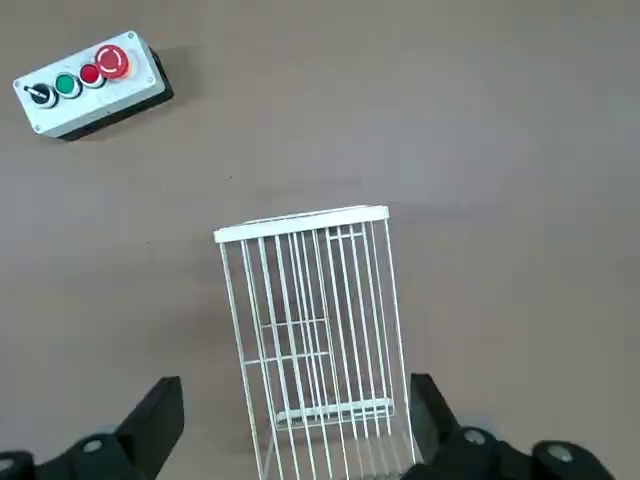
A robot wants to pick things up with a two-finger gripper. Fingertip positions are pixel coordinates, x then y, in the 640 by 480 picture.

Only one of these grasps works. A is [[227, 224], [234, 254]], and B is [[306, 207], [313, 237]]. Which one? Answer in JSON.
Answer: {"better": "B", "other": "off_balance"}

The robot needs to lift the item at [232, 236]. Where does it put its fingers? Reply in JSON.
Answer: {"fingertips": [[300, 206], [304, 239]]}

